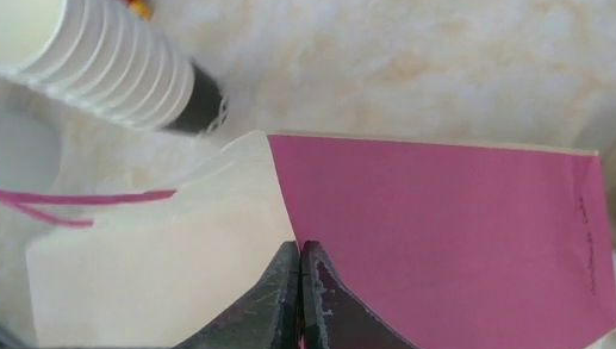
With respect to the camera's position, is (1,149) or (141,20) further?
(1,149)

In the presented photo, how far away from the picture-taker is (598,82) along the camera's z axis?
17.11 inches

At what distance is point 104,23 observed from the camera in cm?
36.2

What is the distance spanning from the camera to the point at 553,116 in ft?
1.455

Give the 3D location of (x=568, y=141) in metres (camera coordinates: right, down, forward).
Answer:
(0.224, -0.029, 0.436)

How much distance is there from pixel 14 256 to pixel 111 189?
16.4 centimetres

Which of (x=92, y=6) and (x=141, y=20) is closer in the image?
(x=92, y=6)

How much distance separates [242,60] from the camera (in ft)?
1.848

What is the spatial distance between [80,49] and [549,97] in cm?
37.8

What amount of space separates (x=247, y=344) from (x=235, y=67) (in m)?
0.514

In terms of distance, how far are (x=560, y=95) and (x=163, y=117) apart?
0.348 m

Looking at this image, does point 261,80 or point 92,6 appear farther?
point 261,80

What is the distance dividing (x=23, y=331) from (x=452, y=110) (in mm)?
555

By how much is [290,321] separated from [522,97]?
0.425 metres

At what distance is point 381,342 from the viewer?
78mm

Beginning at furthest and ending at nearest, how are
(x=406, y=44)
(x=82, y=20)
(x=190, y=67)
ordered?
(x=406, y=44)
(x=190, y=67)
(x=82, y=20)

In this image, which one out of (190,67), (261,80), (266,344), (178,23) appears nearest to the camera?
(266,344)

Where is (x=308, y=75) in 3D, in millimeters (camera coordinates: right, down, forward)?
(0, -102, 533)

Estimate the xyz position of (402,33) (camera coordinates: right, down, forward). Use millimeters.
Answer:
(92, -137, 503)

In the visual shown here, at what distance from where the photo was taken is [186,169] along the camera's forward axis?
1.864 ft

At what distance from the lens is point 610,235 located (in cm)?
35.1

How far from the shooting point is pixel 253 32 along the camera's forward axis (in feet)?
1.848

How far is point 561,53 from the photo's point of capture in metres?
0.448
